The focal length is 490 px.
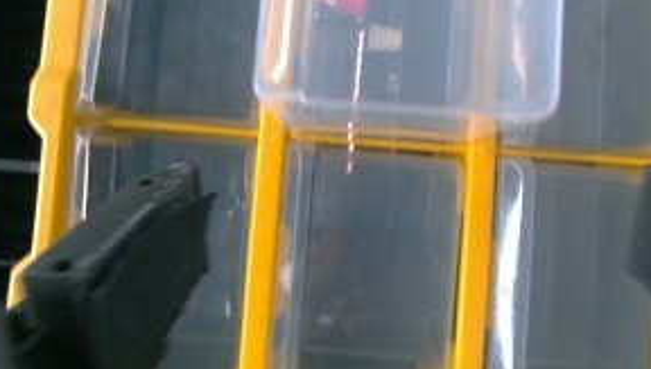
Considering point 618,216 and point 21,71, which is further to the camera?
point 21,71

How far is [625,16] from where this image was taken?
21.7 cm

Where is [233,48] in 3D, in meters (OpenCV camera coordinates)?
(-0.043, -0.065, 0.237)

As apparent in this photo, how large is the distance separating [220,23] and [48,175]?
10.1cm

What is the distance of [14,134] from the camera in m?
2.23

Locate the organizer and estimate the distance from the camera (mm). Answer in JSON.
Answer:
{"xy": [265, 225], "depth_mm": 224}

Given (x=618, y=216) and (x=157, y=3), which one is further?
(x=157, y=3)

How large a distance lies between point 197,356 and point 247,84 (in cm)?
12.6

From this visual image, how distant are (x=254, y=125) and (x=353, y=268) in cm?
7.9

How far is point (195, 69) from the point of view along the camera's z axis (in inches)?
9.35

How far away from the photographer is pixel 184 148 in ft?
0.76

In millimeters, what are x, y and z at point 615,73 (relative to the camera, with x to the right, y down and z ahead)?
(138, -52, 217)

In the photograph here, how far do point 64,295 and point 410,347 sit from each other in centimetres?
18.2

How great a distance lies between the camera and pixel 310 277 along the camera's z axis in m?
0.23

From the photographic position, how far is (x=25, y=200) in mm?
2225

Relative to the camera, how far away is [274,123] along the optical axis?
0.23m

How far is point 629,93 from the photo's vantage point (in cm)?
21.6

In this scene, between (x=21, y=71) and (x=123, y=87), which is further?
(x=21, y=71)
